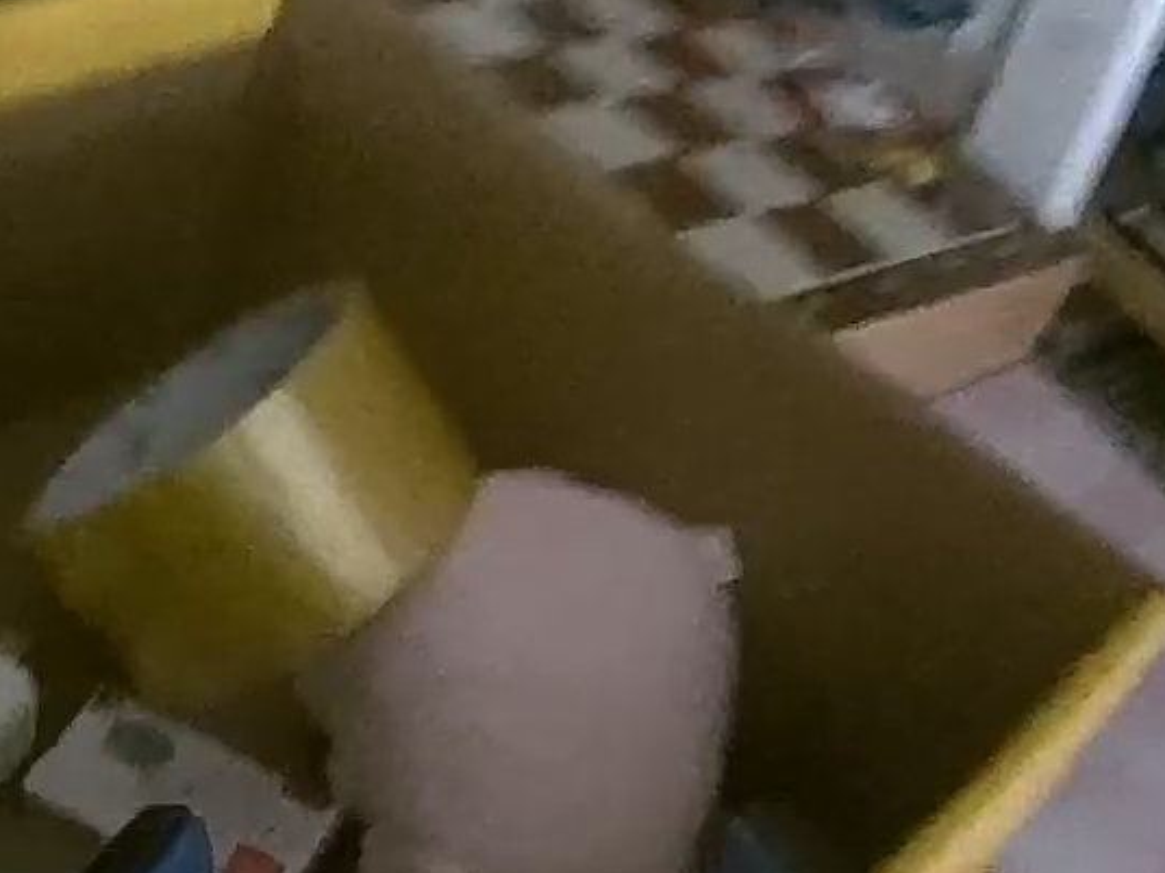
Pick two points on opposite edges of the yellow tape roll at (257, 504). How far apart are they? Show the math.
Actual span ≈ 7.5 cm
Edge pixels: (90, 620), (426, 388)
Span in the image = √((426 − 90)² + (620 − 388)²) = 408 px
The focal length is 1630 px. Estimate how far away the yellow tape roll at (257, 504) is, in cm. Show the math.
Depth = focal length × actual span / span in the image = 1630 × 7.5 / 408 = 30.0 cm
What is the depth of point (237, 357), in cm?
33.8
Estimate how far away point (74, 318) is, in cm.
37.2
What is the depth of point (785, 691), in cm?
30.6
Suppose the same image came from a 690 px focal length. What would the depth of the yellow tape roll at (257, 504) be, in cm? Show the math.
Depth = focal length × actual span / span in the image = 690 × 7.5 / 408 = 12.7 cm
